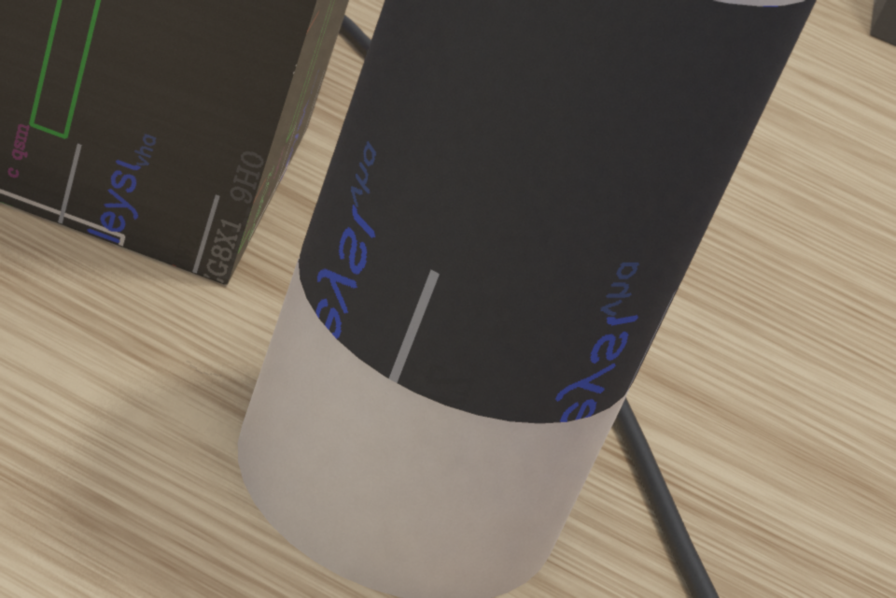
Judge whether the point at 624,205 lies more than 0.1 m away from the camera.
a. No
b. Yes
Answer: b
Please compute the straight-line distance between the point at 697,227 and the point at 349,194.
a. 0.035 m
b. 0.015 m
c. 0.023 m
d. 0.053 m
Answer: d
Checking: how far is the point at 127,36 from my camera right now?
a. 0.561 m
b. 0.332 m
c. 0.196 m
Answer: b
